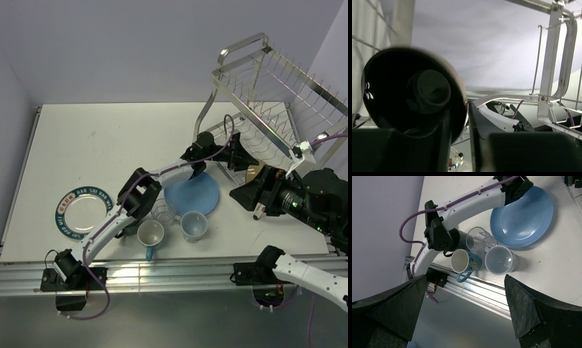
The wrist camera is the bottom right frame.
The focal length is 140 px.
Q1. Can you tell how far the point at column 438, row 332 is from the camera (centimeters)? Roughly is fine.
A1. 66cm.

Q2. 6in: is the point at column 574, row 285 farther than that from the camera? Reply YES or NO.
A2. YES.

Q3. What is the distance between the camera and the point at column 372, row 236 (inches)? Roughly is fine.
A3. 29in.

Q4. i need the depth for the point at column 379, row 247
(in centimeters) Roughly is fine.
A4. 77cm.

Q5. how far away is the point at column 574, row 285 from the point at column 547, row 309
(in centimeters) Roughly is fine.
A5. 39cm.

